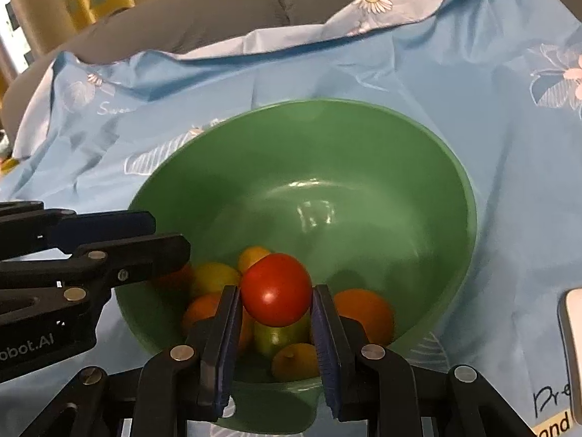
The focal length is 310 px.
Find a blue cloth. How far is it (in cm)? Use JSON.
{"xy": [542, 233], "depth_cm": 18.7}
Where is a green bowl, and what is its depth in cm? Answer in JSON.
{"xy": [348, 187], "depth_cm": 24.4}
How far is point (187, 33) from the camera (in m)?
0.51
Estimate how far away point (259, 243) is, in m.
0.24
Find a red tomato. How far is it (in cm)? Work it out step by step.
Location: (276, 287)
Endpoints: (257, 262), (297, 320)
Size in pixels = sqrt((297 - 257)^2 + (320 - 262)^2) = 70 px
Actual size: about 2.7 cm
Depth = focal length * actual size / size in pixels = 310 * 2.7 / 70 = 12.0 cm
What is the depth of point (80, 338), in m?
0.06
